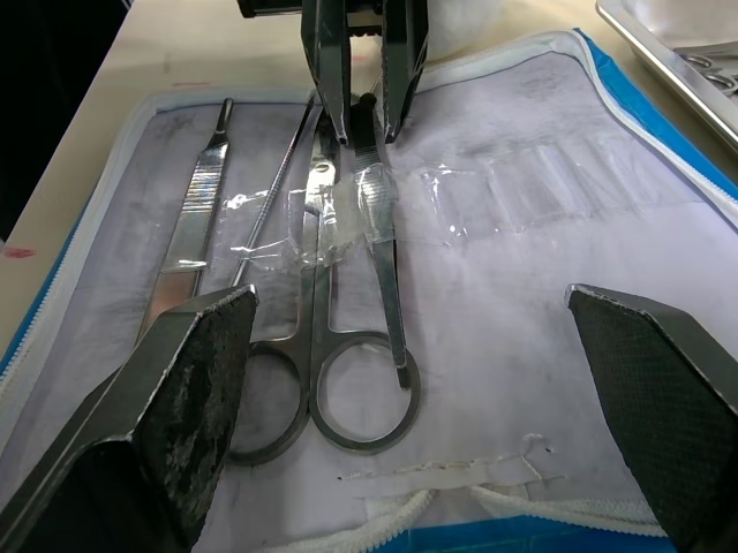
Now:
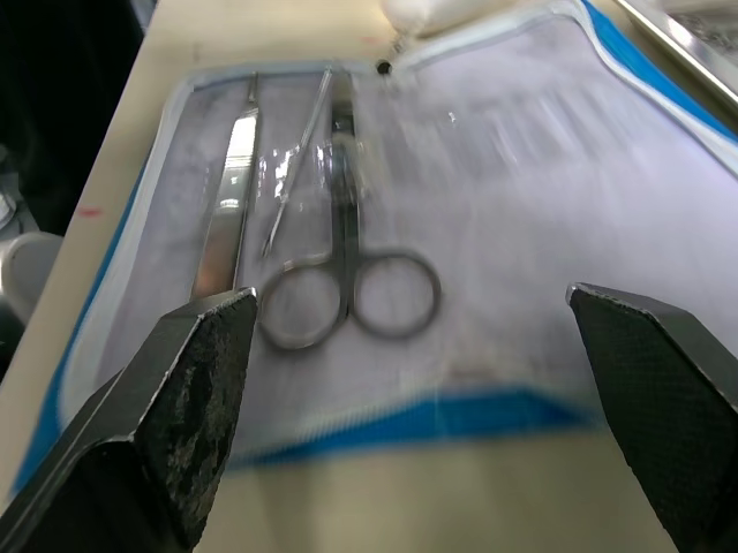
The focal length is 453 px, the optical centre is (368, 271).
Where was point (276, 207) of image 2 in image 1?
[236, 265]
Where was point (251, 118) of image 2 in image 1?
[218, 152]
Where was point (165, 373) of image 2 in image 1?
on the gripper
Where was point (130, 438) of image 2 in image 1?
on the gripper
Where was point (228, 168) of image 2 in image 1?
[186, 212]
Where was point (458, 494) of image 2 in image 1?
out of view
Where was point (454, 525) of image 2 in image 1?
out of view
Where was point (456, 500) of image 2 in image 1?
out of view
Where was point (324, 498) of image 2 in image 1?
out of view
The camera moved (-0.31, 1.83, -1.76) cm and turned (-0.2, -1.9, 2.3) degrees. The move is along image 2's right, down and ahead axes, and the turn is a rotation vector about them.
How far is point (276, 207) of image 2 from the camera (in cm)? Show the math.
Match in image 1: (236, 265)
Lens distortion: small
Without the rotation = (236, 265) rotated by (0.2, 1.9, -2.3) degrees = (252, 268)
Shift in y = 268 - 207 = 61 px
Pixels from centre = 268 - 271 = -3 px
Depth = (focal length * move down - pixels from centre * move ahead) / shift = (453 * 1.83 - (-3) * (-1.76)) / 61 = (828.99 - 5.28) / 61 = 823.71 / 61 = 13.5 cm
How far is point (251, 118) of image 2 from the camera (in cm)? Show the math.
Match in image 1: (218, 152)
Lens distortion: small
Without the rotation = (218, 152) rotated by (0.2, 1.9, -2.3) degrees = (230, 157)
Shift in y = 157 - 118 = 39 px
Pixels from centre = 157 - 271 = -114 px
Depth = (focal length * move down - pixels from centre * move ahead) / shift = (453 * 1.83 - (-114) * (-1.76)) / 39 = (828.99 - 200.64) / 39 = 628.35 / 39 = 16.1 cm
